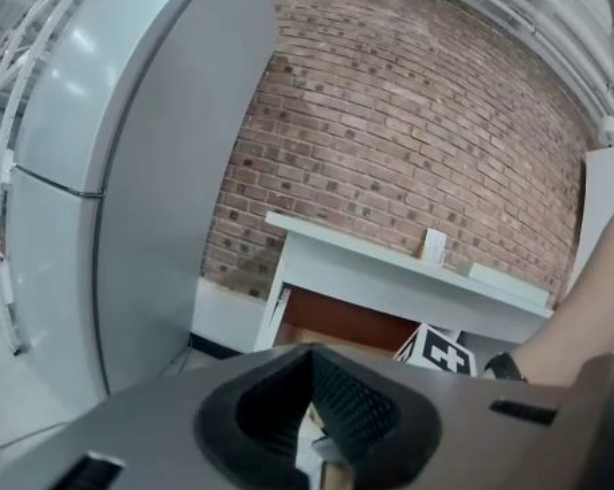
what is distance of the spot at pixel (234, 334) to the camera
(Unit: cm) Number only. -> 84.0
need distance the spot at pixel (331, 134) to the spot at pixel (207, 207)
(Unit: cm) Number only. -> 56.5
Kindly provide the distance between the spot at pixel (234, 334) and the spot at pixel (491, 285). (Unit: cm) Number only. -> 92.4
Estimate how far from the lens the spot at pixel (135, 296) is. (Unit: cm) Number only. -> 43.3
